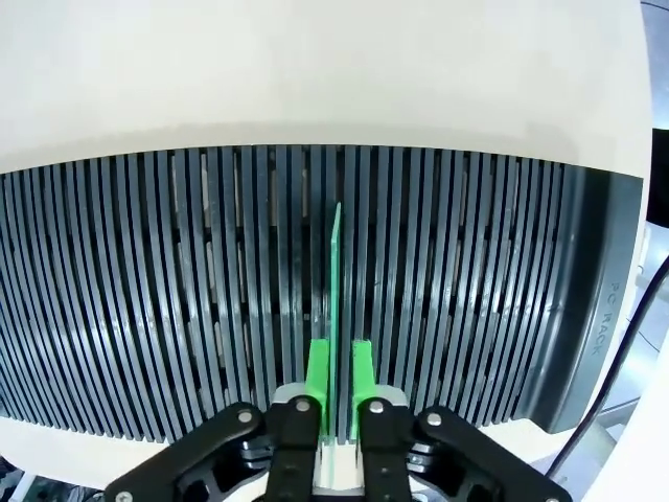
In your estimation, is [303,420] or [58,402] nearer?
[303,420]

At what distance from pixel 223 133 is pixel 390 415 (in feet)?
0.50

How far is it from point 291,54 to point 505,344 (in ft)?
0.67

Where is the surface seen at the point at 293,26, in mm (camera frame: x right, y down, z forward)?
(-21, -120, 164)

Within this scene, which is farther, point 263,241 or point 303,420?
point 263,241

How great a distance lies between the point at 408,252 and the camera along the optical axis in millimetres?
185

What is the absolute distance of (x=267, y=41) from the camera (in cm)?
16.5

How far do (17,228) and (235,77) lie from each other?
0.15 m

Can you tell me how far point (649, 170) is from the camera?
208mm

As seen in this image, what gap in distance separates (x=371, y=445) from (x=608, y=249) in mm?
178

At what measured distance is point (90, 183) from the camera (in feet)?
0.53

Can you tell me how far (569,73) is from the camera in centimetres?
18.3

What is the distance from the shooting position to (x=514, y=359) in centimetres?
21.3

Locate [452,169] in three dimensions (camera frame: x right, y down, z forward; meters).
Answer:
(0.059, -0.046, 0.177)

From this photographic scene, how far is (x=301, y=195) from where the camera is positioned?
17.2 cm

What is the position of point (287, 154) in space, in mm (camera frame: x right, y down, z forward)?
(-21, -50, 168)

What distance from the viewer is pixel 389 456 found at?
0.08 m

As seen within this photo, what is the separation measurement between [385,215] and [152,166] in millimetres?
114

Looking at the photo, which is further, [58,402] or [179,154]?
[58,402]

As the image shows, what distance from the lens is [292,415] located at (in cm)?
10.0

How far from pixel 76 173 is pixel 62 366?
12.1cm

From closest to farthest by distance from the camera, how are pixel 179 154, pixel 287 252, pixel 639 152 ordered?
1. pixel 179 154
2. pixel 287 252
3. pixel 639 152

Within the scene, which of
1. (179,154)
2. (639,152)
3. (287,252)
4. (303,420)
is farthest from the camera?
(639,152)
